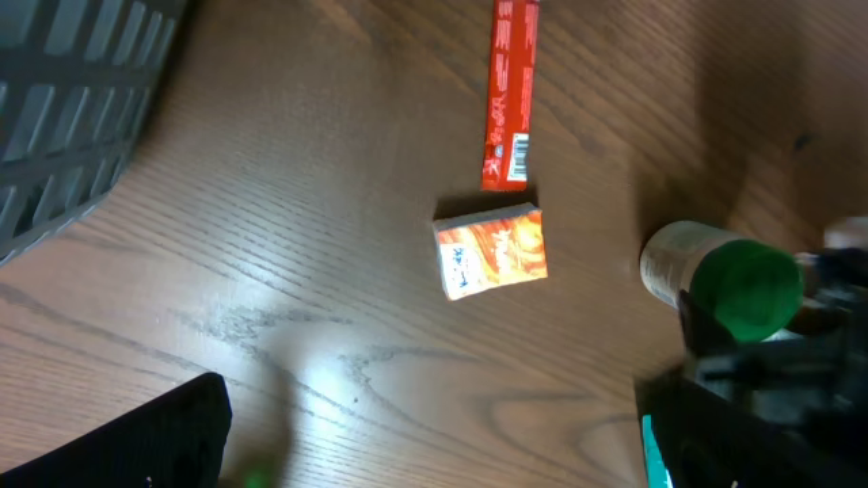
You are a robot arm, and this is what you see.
Camera frame question: should the TCP go up or down to point at the red stick pack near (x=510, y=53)? Format: JSON
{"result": "up"}
Left of the end effector or right of it, where's the small orange box near (x=490, y=241)? Format: JSON
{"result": "right"}
What's the forward offset of the green lid from the fingertips along the tool axis? I need it in cm. No need to be exact. Format: JSON
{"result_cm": 17}
